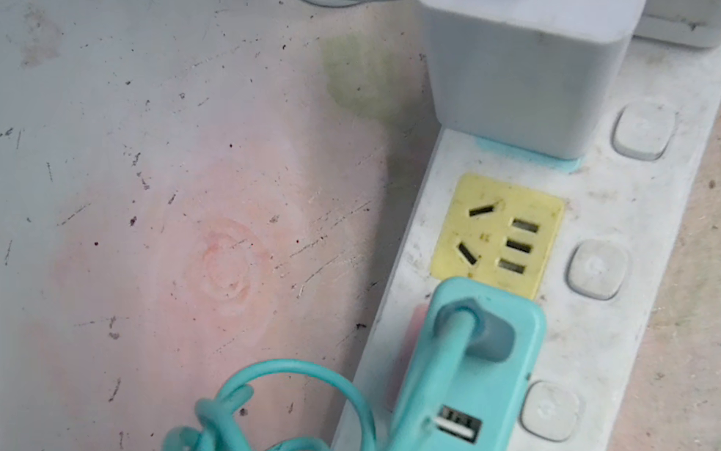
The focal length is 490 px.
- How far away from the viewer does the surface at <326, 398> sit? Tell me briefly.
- I'd estimate 17.5 cm.
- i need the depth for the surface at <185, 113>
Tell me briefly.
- The surface at <185, 113> sits about 22.4 cm away.
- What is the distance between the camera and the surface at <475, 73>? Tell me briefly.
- Looks like 13.5 cm.
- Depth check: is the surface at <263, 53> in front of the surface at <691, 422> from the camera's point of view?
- no
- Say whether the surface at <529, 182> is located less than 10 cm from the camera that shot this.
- no
